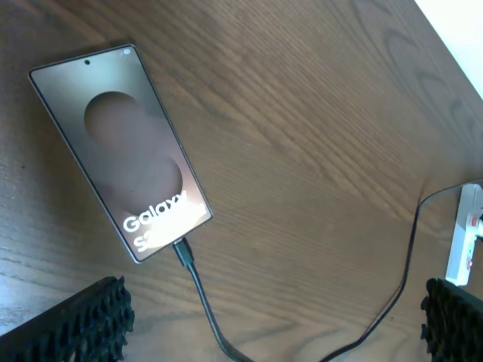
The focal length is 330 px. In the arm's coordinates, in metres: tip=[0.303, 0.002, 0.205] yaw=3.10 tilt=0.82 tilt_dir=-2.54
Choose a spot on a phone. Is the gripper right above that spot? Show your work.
Phone: at (96, 91)
Going straight down, the gripper lands at: (110, 223)
Error right in the image: about -0.011 m
Error up in the image: about 0.100 m
Image right, in the arm's axes = (cos(yaw), sin(yaw)) = (cos(3.10), sin(3.10)) = (-0.999, 0.042)
Image up, in the arm's axes = (-sin(yaw), cos(yaw)) = (-0.042, -0.999)
Move = error right * image right + error up * image up = -0.011 * (-0.999, 0.042) + 0.100 * (-0.042, -0.999) = (0.007, -0.100) m
Target = tip + move = (0.303, 0.002) + (0.007, -0.100) = (0.310, -0.098) m
Length of the move = sqrt(0.007^2 + (-0.100)^2) = 0.100 m
Lined up (within 0.02 m)? 0.100 >= 0.02, so no
